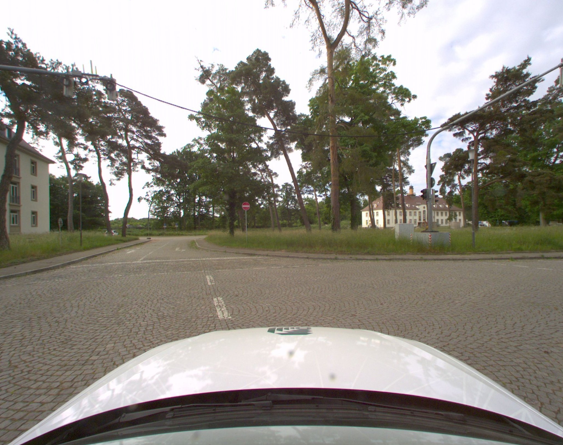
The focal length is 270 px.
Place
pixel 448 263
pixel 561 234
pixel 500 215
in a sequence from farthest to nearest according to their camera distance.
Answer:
pixel 500 215, pixel 561 234, pixel 448 263

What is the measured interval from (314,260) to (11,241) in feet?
55.3

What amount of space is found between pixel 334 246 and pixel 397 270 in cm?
625

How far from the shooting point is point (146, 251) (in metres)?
19.0

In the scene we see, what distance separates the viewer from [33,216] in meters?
37.9

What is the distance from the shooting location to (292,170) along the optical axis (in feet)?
82.5

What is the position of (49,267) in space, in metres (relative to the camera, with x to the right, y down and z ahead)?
(-9.85, 1.92, 11.51)

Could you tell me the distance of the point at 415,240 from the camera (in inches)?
554

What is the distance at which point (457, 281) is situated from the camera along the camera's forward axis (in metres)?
6.99

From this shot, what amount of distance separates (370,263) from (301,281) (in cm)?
471

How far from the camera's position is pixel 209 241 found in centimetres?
2824

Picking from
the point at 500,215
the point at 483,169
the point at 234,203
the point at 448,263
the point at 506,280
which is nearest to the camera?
the point at 506,280

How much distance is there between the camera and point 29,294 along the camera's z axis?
6.45 meters

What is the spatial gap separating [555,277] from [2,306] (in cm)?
1313

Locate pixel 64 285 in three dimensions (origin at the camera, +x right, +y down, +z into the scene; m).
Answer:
(-5.86, 1.70, 7.31)

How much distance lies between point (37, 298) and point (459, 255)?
15737 mm

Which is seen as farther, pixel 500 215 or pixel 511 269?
pixel 500 215

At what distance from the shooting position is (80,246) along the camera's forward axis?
62.8ft

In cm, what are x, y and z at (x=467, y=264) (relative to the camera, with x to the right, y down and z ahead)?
(723, 160, 1019)

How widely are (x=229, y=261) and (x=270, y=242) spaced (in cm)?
558

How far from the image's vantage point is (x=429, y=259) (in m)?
12.3

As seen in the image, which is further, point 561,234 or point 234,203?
point 234,203

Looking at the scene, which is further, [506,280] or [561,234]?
[561,234]
